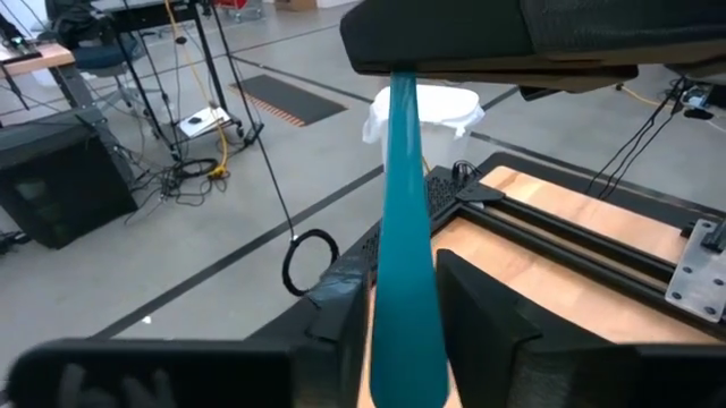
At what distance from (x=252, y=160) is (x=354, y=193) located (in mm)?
875

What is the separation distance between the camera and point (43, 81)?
2143mm

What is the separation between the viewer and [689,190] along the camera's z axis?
1872 mm

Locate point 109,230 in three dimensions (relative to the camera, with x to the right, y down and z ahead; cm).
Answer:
(-144.1, 13.1, 204.4)

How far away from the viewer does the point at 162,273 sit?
174.4cm

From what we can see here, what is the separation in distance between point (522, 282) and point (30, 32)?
2.81m

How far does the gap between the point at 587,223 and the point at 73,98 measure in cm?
254.1

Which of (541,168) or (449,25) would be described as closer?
(449,25)

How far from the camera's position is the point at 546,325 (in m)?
0.06

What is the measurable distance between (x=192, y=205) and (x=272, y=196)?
0.48 m

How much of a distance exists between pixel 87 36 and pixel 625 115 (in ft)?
14.08

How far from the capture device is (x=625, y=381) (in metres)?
0.04

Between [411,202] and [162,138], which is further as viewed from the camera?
[162,138]

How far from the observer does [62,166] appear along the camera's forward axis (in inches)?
71.80

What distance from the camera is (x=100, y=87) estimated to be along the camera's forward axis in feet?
10.62

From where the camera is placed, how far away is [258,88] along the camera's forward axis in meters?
3.67

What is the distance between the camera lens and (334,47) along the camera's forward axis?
4.68 m

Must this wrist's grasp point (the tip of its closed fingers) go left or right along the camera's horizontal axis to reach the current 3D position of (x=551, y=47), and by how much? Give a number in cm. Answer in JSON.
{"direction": "right", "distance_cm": 2.4}

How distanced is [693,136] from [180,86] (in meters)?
3.92

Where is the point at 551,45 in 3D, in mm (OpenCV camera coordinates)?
(34, -30, 67)

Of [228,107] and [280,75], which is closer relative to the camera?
[228,107]

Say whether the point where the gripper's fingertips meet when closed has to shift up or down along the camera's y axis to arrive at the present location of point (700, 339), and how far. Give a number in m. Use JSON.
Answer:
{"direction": "down", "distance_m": 0.124}

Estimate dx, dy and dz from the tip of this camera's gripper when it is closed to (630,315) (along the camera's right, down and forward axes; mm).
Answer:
(299, 108, 316)

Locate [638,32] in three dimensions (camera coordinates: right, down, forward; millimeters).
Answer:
(48, -31, 64)

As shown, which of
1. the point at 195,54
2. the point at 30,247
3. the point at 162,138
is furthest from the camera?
the point at 195,54

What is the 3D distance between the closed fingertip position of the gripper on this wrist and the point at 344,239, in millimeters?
1727

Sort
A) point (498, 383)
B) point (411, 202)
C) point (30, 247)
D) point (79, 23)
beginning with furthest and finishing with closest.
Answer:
point (79, 23) → point (30, 247) → point (411, 202) → point (498, 383)
